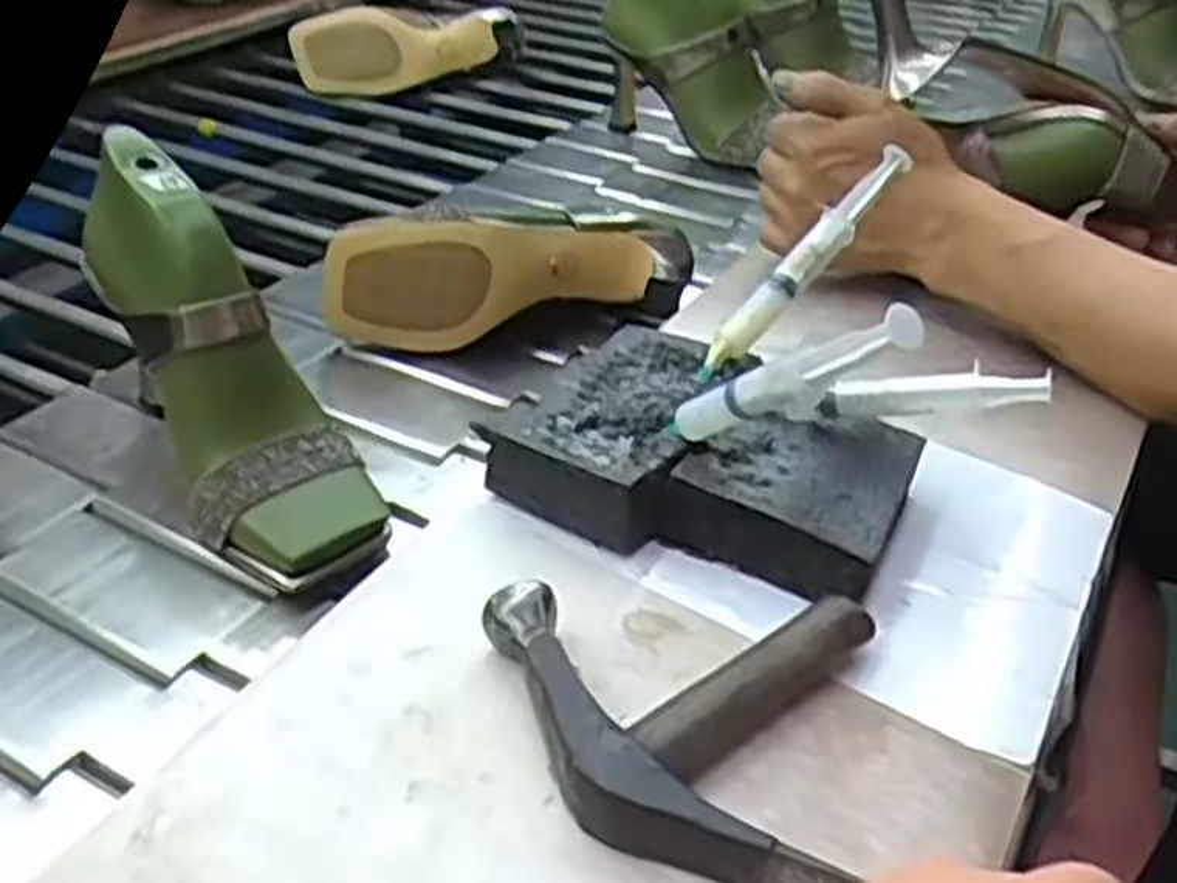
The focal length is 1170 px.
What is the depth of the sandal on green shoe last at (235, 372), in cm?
56.1
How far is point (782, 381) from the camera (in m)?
0.428
